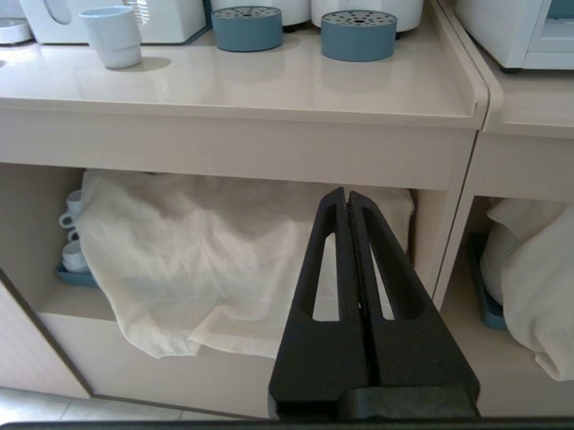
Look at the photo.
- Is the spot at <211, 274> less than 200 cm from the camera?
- yes
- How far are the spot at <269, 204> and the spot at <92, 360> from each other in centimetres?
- Taking depth into account, the spot at <269, 204> and the spot at <92, 360> are 63.3 cm apart.
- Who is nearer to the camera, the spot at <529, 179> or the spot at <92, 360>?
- Of the spot at <529, 179> and the spot at <92, 360>, nearest the camera position is the spot at <529, 179>.
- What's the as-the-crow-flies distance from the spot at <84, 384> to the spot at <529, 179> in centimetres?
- The estimated distance from the spot at <529, 179> to the spot at <84, 384> is 117.8 cm.
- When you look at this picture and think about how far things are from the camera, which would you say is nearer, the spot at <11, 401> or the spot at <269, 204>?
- Weighing the spot at <11, 401> against the spot at <269, 204> for camera distance, the nearer is the spot at <269, 204>.
